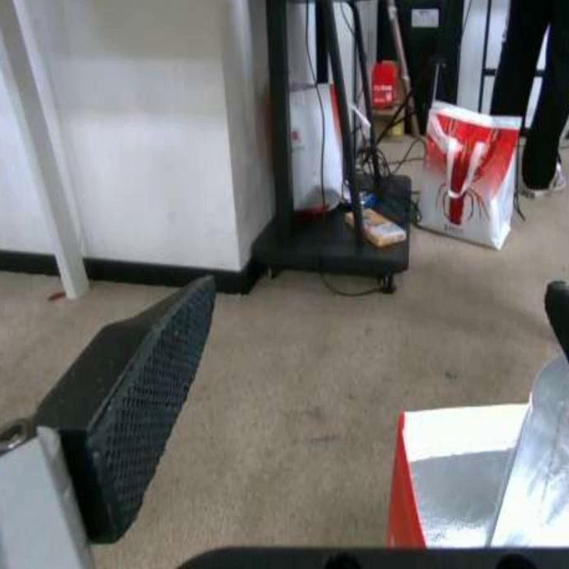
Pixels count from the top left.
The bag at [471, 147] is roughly 27.5 centimetres across.
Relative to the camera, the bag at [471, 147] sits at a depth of 119.3 centimetres.
